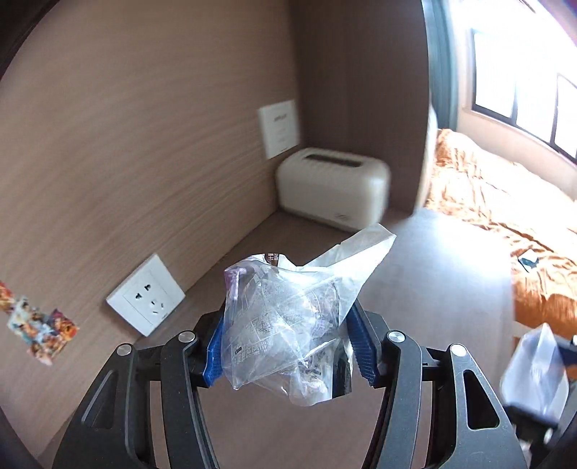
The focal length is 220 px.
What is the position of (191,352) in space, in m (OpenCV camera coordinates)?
(-0.036, 0.040, 0.068)

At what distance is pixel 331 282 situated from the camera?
0.304 ft

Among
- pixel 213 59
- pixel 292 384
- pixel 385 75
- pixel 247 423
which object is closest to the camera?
pixel 292 384

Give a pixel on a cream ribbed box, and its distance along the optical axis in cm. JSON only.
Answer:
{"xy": [332, 188], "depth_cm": 29.7}

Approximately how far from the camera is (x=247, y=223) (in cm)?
34.4

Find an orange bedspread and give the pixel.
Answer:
[505,209]

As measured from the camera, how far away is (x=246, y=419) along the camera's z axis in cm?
15.8

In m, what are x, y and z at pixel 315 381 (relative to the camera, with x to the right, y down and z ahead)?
(0.011, 0.060, 0.081)

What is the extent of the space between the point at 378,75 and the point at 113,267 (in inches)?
16.52

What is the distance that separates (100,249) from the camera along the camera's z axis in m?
0.163

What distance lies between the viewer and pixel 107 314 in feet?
0.595

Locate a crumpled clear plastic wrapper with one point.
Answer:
(289, 321)

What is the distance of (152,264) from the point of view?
217mm

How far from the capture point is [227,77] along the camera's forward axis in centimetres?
21.3

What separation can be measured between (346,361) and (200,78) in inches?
11.34

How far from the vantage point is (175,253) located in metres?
0.249

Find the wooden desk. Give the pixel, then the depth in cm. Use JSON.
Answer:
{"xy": [433, 274], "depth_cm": 25.2}

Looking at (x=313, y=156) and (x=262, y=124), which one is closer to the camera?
(x=262, y=124)

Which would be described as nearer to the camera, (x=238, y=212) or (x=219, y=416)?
(x=219, y=416)

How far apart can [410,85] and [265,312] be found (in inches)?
13.16

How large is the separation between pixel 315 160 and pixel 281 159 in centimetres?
6.2
